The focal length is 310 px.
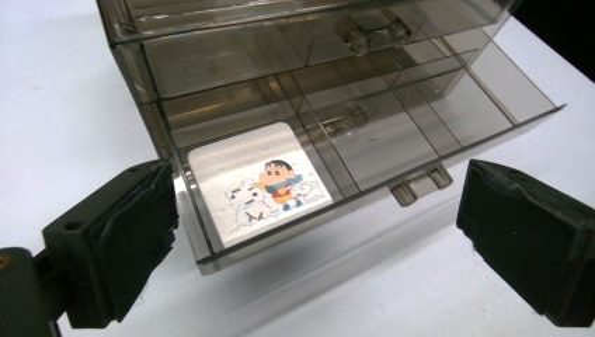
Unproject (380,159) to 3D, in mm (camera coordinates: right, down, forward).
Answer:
(60, -7, 220)

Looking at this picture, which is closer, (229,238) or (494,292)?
(229,238)

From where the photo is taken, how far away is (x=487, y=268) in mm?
190

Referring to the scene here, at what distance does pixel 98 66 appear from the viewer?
22.4 centimetres

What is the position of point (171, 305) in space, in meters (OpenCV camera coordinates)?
(-0.064, 0.069, 0.154)

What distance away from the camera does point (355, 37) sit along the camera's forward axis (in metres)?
0.146

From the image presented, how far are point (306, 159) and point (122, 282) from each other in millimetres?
107

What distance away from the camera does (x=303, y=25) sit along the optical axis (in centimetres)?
13.2

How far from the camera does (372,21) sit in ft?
0.487

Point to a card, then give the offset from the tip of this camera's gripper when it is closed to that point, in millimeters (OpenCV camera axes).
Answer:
[256, 184], offset (-30, 0, 35)

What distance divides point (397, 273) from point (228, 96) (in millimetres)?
138

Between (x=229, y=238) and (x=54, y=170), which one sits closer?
(x=229, y=238)

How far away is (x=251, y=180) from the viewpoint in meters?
0.149

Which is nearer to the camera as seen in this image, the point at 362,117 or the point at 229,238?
the point at 229,238

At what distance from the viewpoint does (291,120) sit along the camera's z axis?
182 millimetres

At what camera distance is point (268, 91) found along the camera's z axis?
0.514 ft

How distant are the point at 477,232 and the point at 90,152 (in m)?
0.210

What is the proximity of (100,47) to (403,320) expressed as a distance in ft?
0.933
